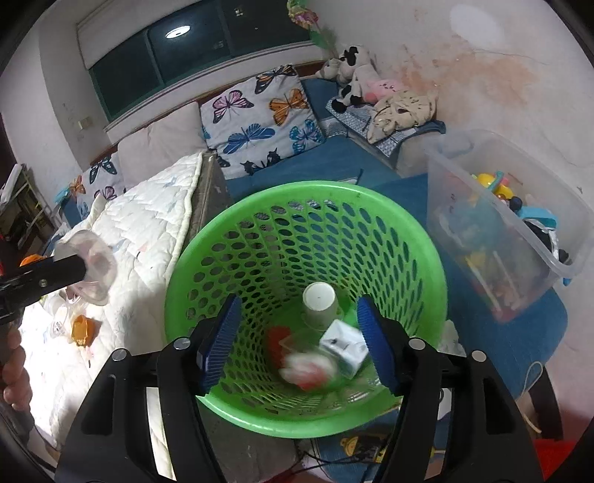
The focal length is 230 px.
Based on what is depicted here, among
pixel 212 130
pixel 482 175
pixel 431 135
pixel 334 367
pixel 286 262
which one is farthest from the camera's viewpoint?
pixel 212 130

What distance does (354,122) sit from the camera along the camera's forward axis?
0.950 meters

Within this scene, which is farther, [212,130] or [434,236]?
[212,130]

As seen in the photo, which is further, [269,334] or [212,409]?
[269,334]

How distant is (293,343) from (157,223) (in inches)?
11.79

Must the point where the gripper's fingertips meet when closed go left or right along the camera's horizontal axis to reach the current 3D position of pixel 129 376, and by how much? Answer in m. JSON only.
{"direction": "left", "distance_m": 0.058}

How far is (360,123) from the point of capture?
0.910 meters

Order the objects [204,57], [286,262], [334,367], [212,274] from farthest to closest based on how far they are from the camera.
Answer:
1. [204,57]
2. [286,262]
3. [334,367]
4. [212,274]

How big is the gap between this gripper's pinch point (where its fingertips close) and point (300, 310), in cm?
29.8

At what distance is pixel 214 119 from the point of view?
976mm

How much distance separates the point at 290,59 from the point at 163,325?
6.617 feet

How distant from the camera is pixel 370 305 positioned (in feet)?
0.341

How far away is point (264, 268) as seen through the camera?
338 mm

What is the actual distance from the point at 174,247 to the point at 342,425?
0.277 m

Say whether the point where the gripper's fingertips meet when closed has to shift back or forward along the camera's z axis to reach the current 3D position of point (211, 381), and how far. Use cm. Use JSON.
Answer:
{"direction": "back", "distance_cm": 6.3}

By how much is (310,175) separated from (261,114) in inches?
16.53

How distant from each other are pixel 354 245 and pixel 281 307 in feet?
0.621

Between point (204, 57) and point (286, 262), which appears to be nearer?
point (286, 262)

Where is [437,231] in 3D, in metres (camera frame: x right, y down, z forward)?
(0.353, -0.020, 0.508)

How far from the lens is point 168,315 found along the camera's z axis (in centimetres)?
18.8

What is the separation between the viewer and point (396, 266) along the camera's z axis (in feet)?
0.810

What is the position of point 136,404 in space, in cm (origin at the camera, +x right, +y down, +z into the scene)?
(-5.4, 5.5, 4.6)

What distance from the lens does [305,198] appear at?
0.946 feet

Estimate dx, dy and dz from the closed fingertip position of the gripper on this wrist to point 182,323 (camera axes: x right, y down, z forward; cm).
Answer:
(-11.4, 4.5, 6.2)

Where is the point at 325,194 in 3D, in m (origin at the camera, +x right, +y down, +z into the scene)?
(0.033, -0.055, 0.278)

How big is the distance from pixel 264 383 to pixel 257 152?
1.023 metres

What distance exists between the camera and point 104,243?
349 millimetres
